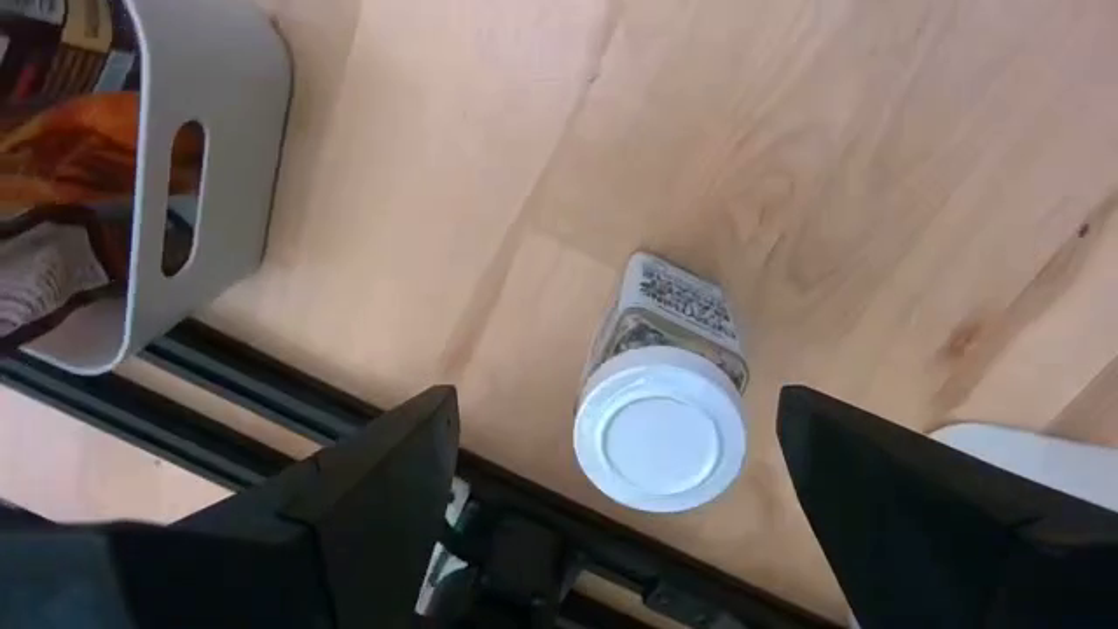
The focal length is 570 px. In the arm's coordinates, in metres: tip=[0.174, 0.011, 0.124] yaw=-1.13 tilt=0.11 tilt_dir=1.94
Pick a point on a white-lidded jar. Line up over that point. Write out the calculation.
White-lidded jar: pixel (664, 421)
Going straight down, the gripper lands at: (621, 318)
Gap right in the image ≈ 0.012 m
Gap up in the image ≈ -0.019 m
Image right, in the arm's axes = (cos(yaw), sin(yaw)) = (cos(-1.13), sin(-1.13)) = (0.427, -0.904)
Image up, in the arm's axes = (-sin(yaw), cos(yaw)) = (0.904, 0.427)
Move = gap right × image right + gap up × image up = 0.012 × (0.427, -0.904) + (-0.019) × (0.904, 0.427) = (-0.012, -0.019) m
Target = tip + move = (0.174, 0.011) + (-0.012, -0.019) = (0.162, -0.008) m
Distance to move = √((-0.012)² + (-0.019)²) = 0.022 m
Lined up before the move (within 0.02 m)? 0.022 ≥ 0.02, so no
